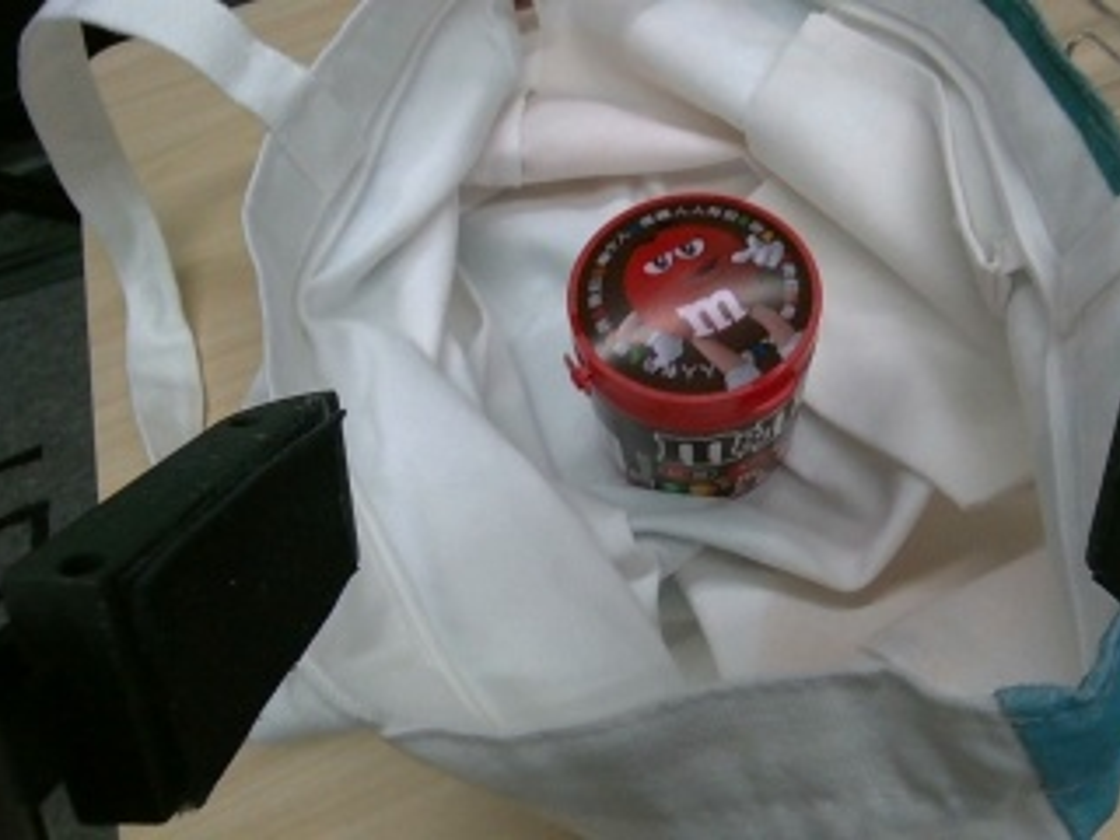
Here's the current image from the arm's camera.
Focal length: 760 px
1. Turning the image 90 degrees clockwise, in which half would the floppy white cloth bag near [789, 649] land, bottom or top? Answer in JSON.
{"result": "bottom"}
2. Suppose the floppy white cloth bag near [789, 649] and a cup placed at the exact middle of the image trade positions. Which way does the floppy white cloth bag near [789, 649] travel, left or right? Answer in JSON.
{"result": "left"}
